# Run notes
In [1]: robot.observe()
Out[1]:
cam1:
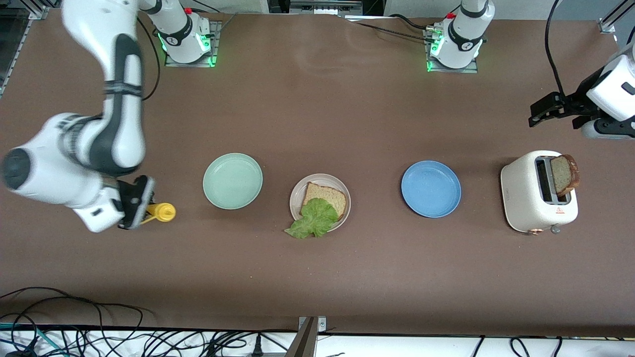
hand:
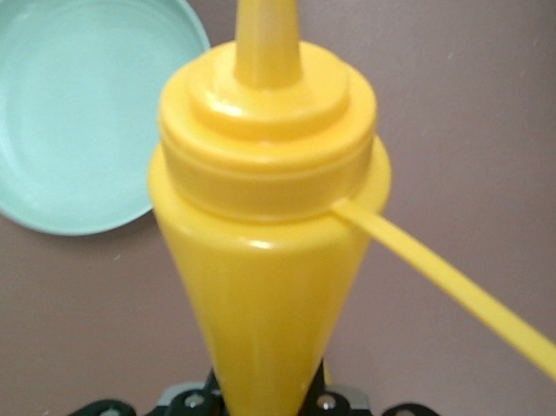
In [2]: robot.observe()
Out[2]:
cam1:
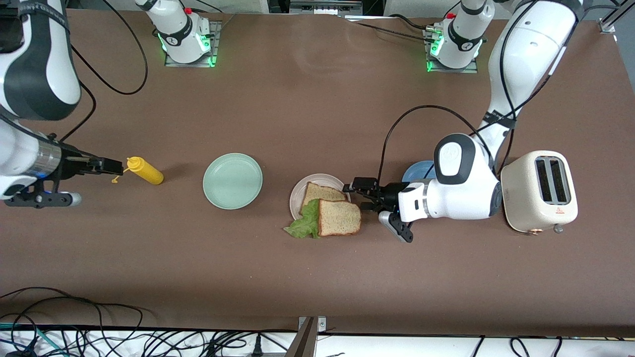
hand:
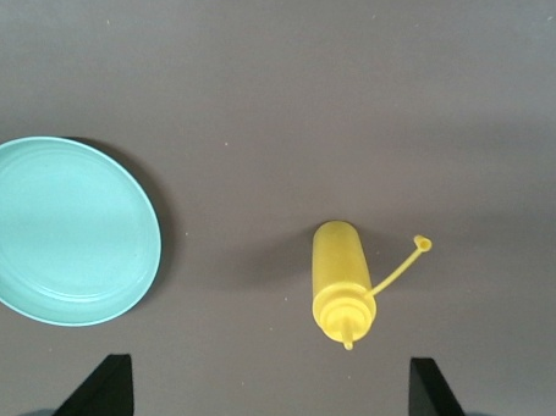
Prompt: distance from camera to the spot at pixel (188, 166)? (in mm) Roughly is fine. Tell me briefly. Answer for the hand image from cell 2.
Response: Depth: 467 millimeters.

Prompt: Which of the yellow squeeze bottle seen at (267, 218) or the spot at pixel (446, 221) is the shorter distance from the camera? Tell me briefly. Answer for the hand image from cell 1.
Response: The yellow squeeze bottle seen at (267, 218), I think.

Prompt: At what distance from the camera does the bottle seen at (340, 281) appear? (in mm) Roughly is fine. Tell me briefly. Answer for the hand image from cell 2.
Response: 356 millimeters or so.

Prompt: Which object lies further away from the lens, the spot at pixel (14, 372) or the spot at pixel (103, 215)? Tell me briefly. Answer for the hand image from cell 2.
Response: the spot at pixel (14, 372)

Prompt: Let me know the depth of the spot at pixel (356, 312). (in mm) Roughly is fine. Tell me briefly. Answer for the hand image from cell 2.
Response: Depth: 342 millimeters.

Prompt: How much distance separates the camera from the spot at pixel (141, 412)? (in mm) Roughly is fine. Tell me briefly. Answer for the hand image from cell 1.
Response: Roughly 347 millimeters from the viewpoint.

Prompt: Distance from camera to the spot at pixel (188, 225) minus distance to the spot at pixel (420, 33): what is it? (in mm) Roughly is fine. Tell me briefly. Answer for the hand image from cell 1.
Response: Around -260 millimeters, I think.

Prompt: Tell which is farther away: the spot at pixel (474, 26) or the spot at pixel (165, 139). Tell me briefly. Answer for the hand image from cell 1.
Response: The spot at pixel (474, 26).

